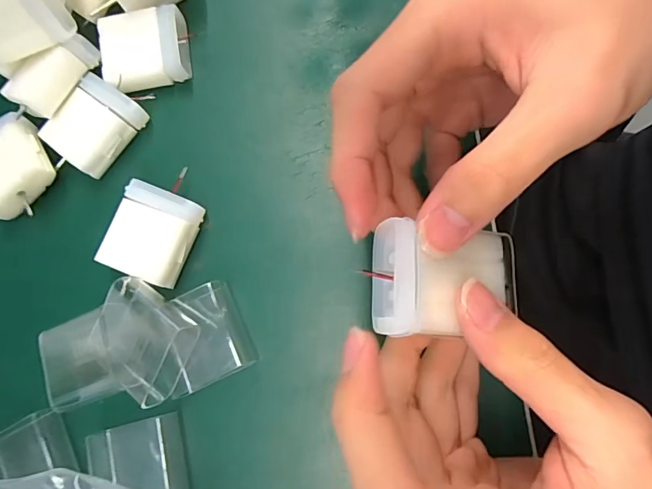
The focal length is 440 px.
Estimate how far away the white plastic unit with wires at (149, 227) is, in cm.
23.2
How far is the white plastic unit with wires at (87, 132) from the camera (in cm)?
25.1
